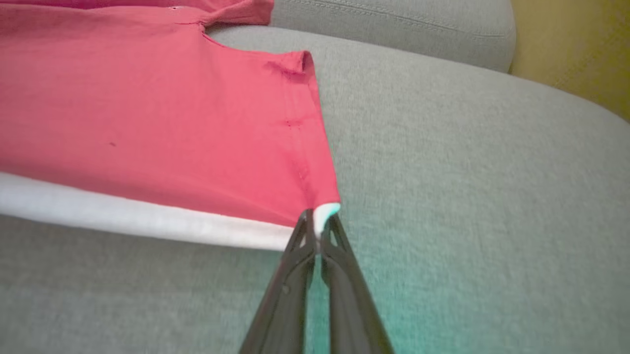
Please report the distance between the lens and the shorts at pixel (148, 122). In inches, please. 5.1 inches
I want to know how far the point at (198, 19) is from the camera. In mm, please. 190 millimeters
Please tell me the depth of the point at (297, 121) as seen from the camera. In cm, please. 14.1 centimeters
